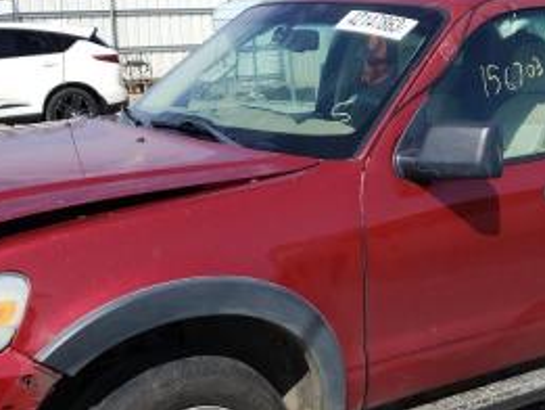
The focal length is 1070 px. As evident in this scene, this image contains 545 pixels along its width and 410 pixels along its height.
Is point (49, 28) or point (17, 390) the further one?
point (49, 28)

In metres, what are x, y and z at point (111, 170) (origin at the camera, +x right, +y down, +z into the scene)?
(-0.51, -0.11, 3.49)

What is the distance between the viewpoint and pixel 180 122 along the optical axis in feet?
13.7

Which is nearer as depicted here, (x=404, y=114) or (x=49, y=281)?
(x=49, y=281)

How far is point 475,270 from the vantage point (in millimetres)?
3766

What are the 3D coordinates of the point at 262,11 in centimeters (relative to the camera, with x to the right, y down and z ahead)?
(-4, -82, 472)

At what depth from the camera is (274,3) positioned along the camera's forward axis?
4.73 meters

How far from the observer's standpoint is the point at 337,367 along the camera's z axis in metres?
3.53

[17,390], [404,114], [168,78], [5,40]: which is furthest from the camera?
[5,40]

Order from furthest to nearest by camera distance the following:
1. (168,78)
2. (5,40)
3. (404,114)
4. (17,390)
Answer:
(5,40) > (168,78) > (404,114) > (17,390)

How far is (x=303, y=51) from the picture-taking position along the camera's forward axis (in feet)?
14.1

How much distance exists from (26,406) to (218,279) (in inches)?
26.5

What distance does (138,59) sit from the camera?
82.5 ft

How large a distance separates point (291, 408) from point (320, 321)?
1.31 ft

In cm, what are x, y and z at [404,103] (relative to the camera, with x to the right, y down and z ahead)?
(45, -34, 368)

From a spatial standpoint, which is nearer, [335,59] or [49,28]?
[335,59]

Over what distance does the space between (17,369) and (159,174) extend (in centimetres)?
78

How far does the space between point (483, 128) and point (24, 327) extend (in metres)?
1.53

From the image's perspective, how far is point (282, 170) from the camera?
3496 mm

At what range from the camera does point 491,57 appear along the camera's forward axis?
3.94 m

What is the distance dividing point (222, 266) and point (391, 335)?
2.37 feet

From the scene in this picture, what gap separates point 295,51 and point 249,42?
0.30 metres

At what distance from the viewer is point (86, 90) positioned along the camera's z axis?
16.3 metres
